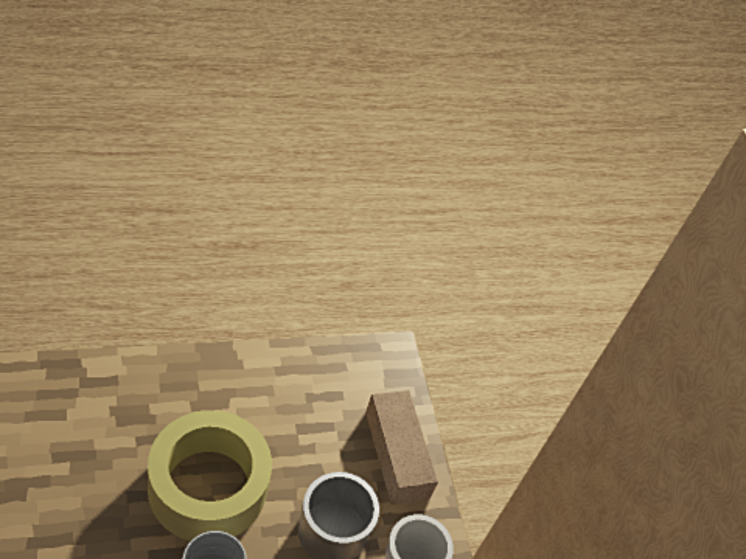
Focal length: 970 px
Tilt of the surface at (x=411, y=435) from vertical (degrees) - 90 degrees
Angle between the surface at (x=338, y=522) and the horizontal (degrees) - 0 degrees
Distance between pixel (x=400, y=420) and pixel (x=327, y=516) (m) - 0.119 m
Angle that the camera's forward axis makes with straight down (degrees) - 41 degrees
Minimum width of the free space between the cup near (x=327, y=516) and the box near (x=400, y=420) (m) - 0.030 m
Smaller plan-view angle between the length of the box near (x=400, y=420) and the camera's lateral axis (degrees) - 76 degrees
